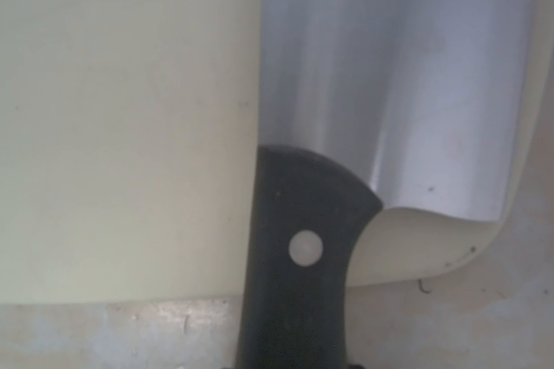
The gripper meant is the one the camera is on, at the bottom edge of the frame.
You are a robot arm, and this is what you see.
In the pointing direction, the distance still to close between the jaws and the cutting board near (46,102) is 0.025 metres.
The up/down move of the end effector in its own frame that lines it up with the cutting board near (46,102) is 0.071 metres up.
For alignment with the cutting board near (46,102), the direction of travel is left.
